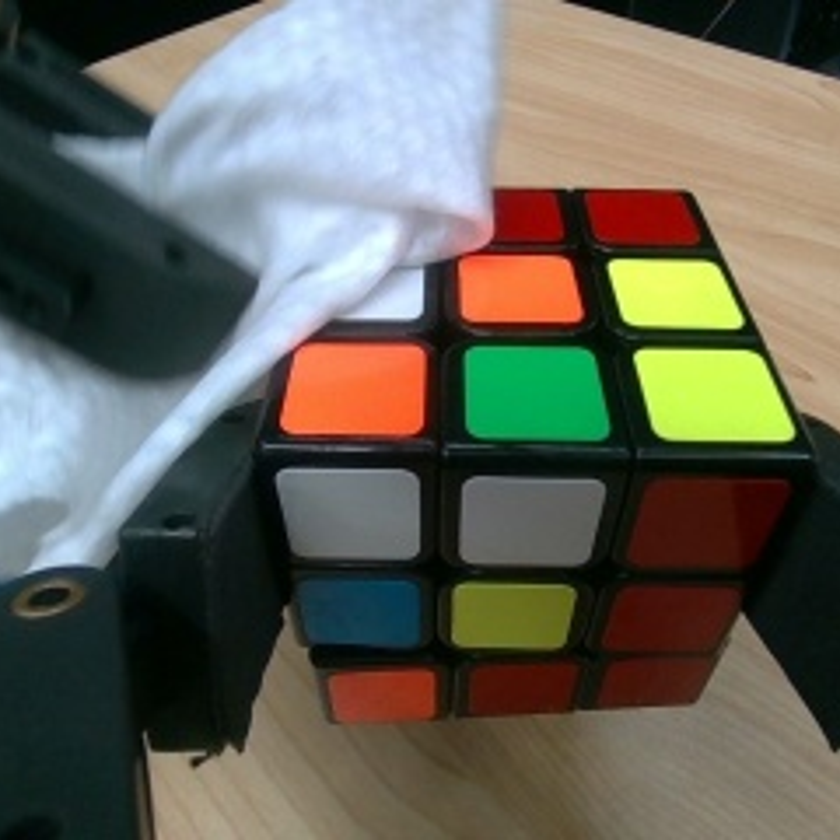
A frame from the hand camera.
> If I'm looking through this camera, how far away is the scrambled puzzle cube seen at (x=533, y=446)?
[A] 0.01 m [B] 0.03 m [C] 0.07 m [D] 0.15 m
[C]
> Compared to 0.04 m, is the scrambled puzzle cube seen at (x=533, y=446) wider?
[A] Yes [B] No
[A]
